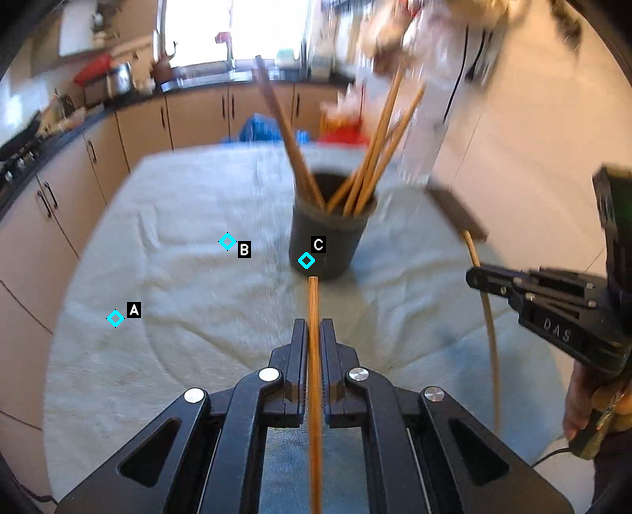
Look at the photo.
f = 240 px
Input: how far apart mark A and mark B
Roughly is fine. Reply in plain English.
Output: 17 cm
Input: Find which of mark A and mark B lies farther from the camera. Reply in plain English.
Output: The more distant is mark B.
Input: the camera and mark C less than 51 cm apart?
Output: Yes.
